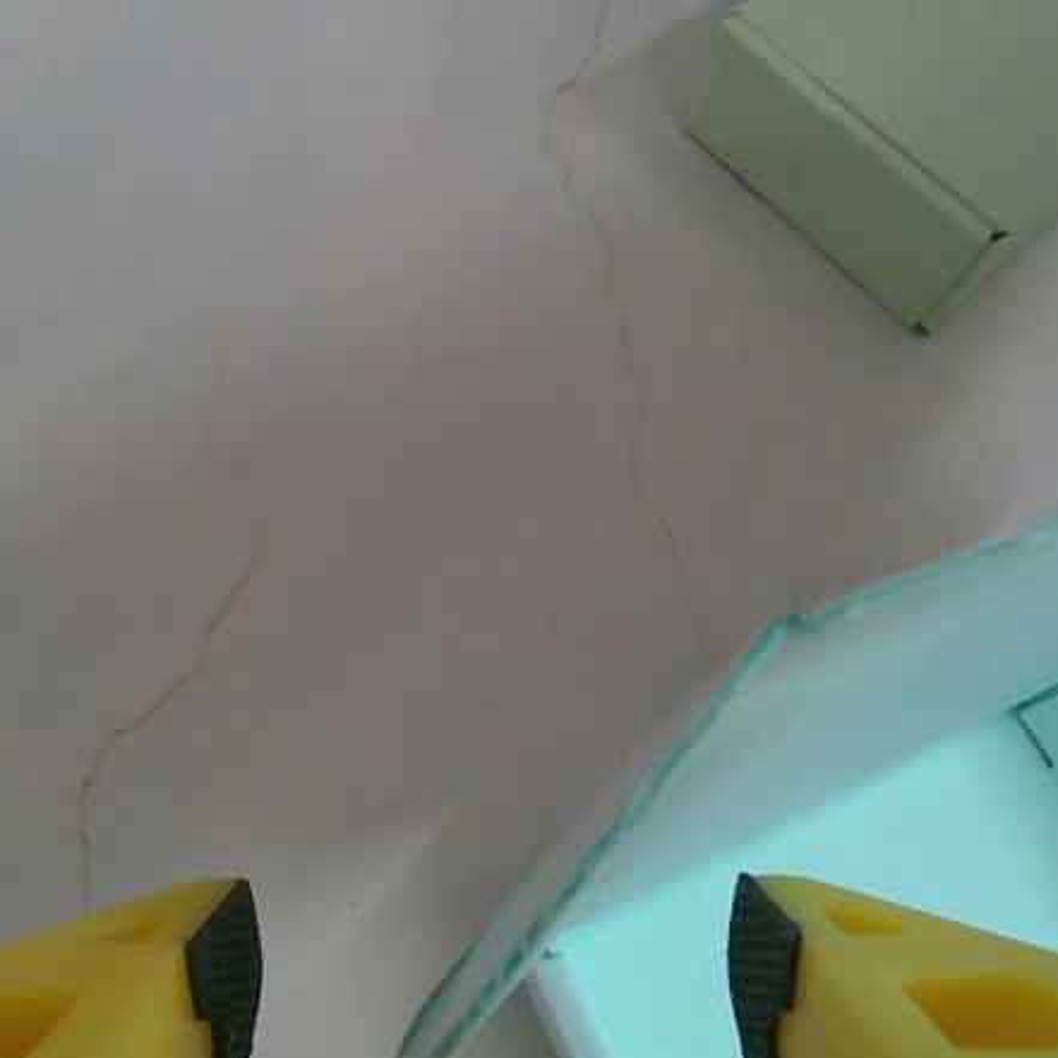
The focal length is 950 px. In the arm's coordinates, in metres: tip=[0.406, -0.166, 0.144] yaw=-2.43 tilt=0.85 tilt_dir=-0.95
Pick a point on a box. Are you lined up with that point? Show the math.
Box: pixel (924, 133)
Going straight down, the gripper lands at: (439, 952)
Gap right in the picture ≈ 0.131 m
Gap up in the picture ≈ 0.210 m
Picture right, in the arm's axes = (cos(yaw), sin(yaw)) = (cos(-2.43), sin(-2.43)) = (-0.757, -0.653)
Picture up, in the arm's axes = (-sin(yaw), cos(yaw)) = (0.653, -0.757)
Move = gap right × picture right + gap up × picture up = 0.131 × (-0.757, -0.653) + 0.210 × (0.653, -0.757) = (0.038, -0.245) m
New position = tip + move = (0.406, -0.166) + (0.038, -0.245) = (0.444, -0.411) m
Distance to move = √(0.038² + (-0.245)²) = 0.248 m
Lined up (within 0.02 m)? 0.248 ≥ 0.02, so no
